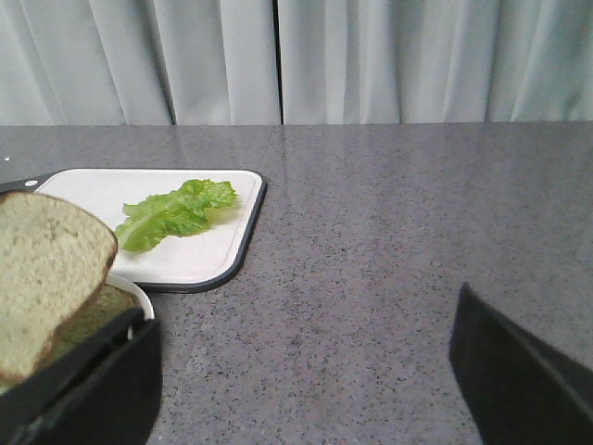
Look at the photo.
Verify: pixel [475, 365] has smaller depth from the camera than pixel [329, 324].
yes
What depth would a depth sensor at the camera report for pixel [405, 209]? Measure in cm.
About 54.5 centimeters from the camera.
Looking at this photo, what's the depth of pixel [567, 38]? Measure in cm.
67.6 centimeters, roughly.
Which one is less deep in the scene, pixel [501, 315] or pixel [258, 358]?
That would be pixel [501, 315].
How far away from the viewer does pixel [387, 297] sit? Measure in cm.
I'd estimate 42.0 centimeters.
